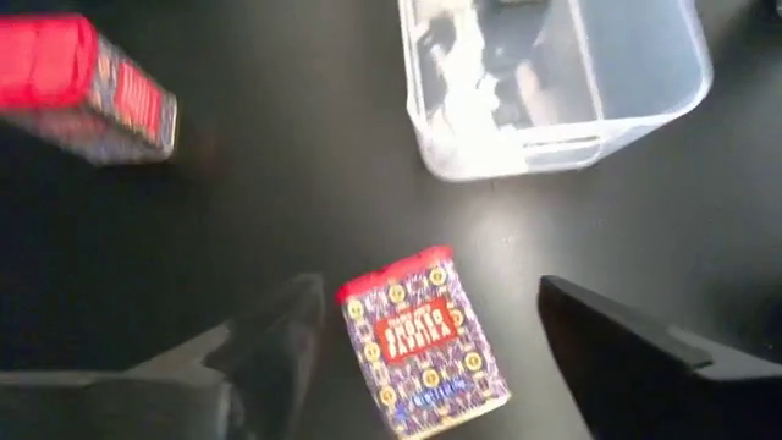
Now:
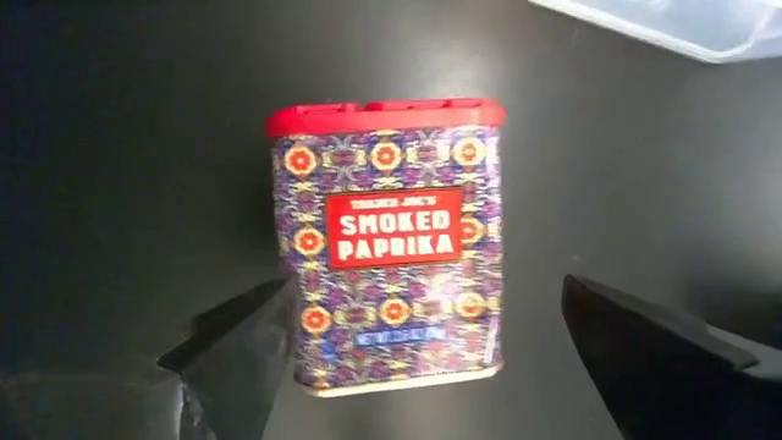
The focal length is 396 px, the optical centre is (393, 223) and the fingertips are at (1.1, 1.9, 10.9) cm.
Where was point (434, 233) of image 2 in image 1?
[437, 325]
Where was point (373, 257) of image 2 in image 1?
[408, 349]
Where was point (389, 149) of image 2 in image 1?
[397, 288]
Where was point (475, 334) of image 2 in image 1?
[483, 378]
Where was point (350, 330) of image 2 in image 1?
[409, 397]
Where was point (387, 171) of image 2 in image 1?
[400, 300]
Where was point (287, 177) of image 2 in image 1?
[352, 320]
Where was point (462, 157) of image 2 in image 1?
[435, 280]
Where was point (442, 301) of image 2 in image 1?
[456, 363]
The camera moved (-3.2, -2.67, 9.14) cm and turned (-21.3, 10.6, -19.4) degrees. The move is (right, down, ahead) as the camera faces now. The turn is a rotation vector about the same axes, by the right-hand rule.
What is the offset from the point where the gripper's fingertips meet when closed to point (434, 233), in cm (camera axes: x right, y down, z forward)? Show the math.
Same point in image 1: (437, 325)
Lens distortion: small
Without the rotation = (437, 325) rotated by (21.3, -10.6, 19.4) degrees = (353, 174)
Parallax in x = 353 - 434 = -81 px
Pixels from centre = 353 - 393 = -40 px
Depth = (focal length · move right - pixels from centre · move ahead) / parallax = (396 · (-3.2) - (-40) · 9.14) / (-81) = (-1267.2 - (-365.6)) / (-81) = -901.6 / (-81) = 11.1 cm
Right of the camera = (x - centre x) · depth / focal length = (434 - 393) · 11.1 / 396 = 1.1 cm
Down from the camera = (y - centre y) · depth / focal length = (233 - 223) · 11.1 / 396 = 0.3 cm
Offset = (right, down, depth) - fingertips = (1.1, 0.3, 11.1) - (1.1, 1.9, 10.9) = (0.0, -1.6, 0.2) cm
Would closing now pinch that exact spot? maybe
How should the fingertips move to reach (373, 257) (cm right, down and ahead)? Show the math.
Same point in image 1: (408, 349)
Lens distortion: small
Without the rotation = (408, 349) rotated by (21.3, -10.6, 19.4) degrees = (319, 186)
Parallax in y = 186 - 257 = -71 px
Pixels from centre = 186 - 223 = -37 px
Depth = (focal length · move down - pixels from centre · move ahead) / parallax = (396 · (-2.67) - (-37) · 9.14) / (-71) = (-1057.32 - (-338.18)) / (-71) = -719.14 / (-71) = 10.1 cm
Right of the camera = (x - centre x) · depth / focal length = (373 - 393) · 10.1 / 396 = -0.5 cm
Down from the camera = (y - centre y) · depth / focal length = (257 - 223) · 10.1 / 396 = 0.9 cm
Offset = (right, down, depth) - fingertips = (-0.5, 0.9, 10.1) - (1.1, 1.9, 10.9) = (-1.6, -1.0, -0.8) cm
Would closing now pinch that exact spot? maybe
